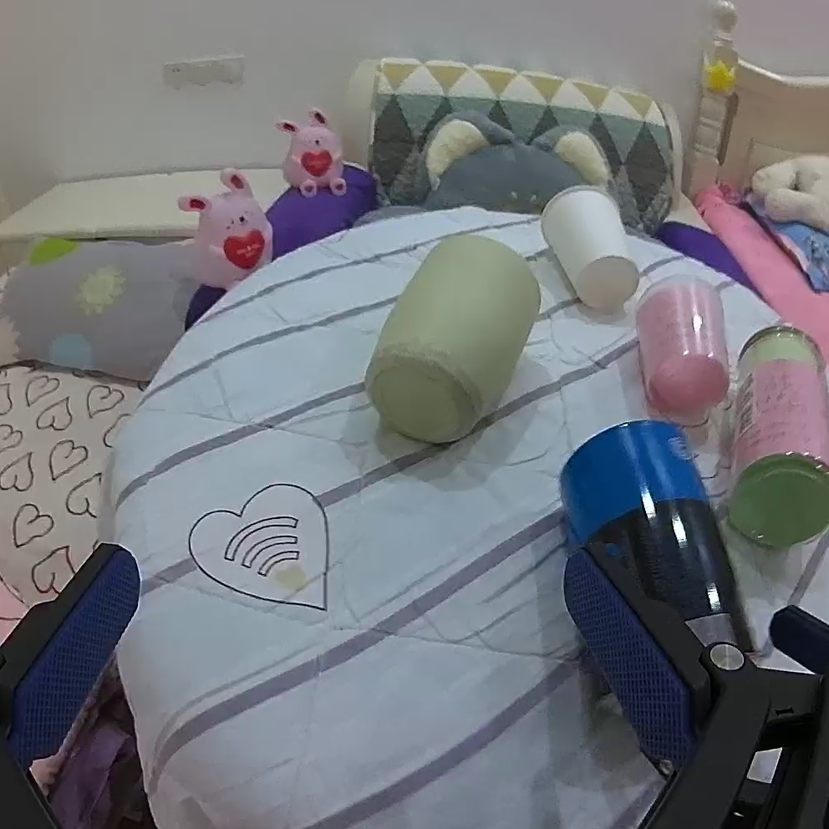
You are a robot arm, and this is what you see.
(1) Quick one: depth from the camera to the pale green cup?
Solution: 23.1 cm
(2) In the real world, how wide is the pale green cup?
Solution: 7.0 cm
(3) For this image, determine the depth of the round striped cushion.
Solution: 18.3 cm
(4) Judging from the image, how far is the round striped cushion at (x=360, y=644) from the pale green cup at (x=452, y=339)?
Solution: 13.8 cm
